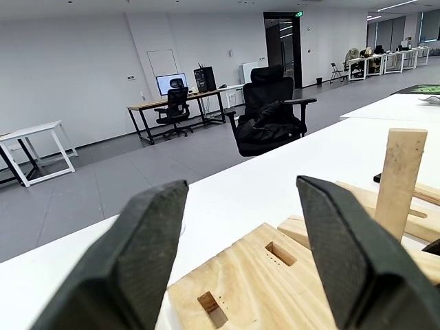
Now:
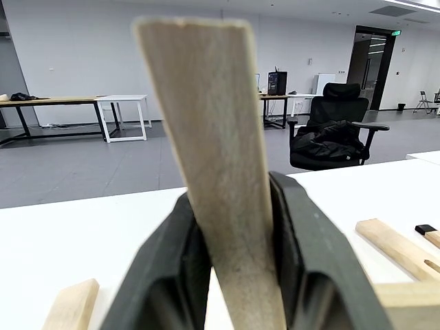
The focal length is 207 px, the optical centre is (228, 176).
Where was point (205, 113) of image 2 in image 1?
moved
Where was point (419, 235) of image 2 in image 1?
[378, 187]
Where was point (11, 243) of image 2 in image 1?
out of view
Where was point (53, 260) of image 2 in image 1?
out of view
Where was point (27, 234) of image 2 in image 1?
out of view
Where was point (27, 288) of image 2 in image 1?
out of view
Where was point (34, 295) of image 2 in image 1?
out of view
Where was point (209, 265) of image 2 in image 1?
on the gripper
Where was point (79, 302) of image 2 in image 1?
out of view
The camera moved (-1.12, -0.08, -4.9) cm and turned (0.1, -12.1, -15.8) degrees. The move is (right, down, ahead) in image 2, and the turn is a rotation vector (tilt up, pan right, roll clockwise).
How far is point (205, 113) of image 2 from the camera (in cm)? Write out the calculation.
Match in image 1: it moved, so can't triangulate
Depth by eye ≈ 5.3 cm
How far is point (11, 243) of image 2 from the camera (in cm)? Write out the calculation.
Match in image 1: out of view, so can't triangulate
Depth by eye ≈ 32.9 cm
